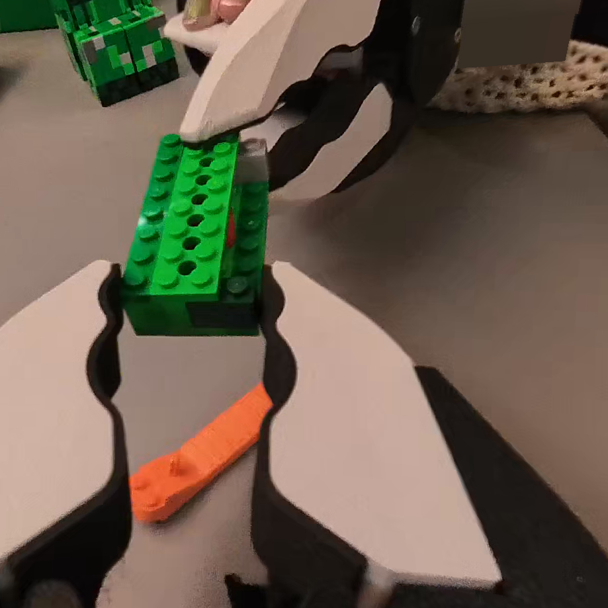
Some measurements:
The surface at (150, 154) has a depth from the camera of 33.9 cm.
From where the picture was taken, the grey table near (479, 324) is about 23.1 cm away.
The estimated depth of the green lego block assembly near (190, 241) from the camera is 13.0 cm.
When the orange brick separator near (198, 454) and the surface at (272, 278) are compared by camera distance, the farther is the orange brick separator near (198, 454).
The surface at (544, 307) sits 23.7 cm from the camera.
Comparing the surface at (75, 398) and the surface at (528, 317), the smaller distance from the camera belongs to the surface at (75, 398).
